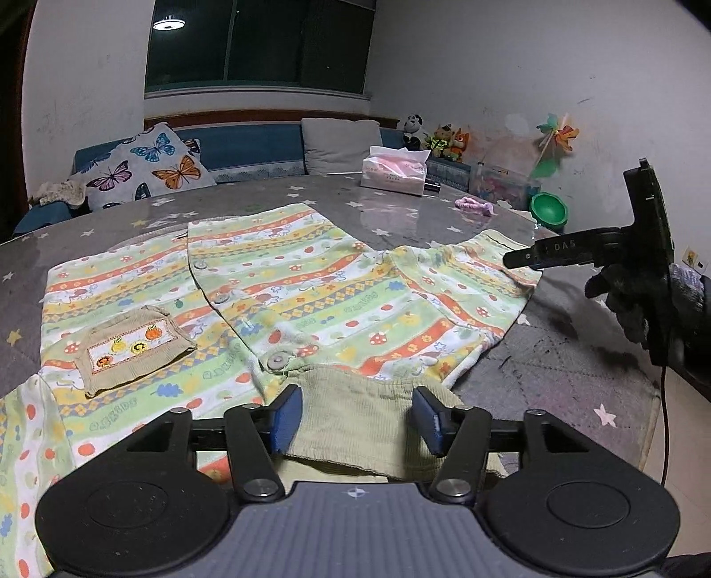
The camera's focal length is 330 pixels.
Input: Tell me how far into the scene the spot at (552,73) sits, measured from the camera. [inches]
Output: Somewhere near 54 inches.
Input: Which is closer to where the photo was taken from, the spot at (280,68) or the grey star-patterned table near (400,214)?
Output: Going with the grey star-patterned table near (400,214).
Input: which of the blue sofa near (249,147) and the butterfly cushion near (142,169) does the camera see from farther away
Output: The blue sofa, I'd say.
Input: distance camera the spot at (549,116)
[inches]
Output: 59 inches, roughly.
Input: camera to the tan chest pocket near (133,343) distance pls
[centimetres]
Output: I'd say 19 centimetres.
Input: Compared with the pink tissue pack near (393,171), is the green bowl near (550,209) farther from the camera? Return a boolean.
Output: true
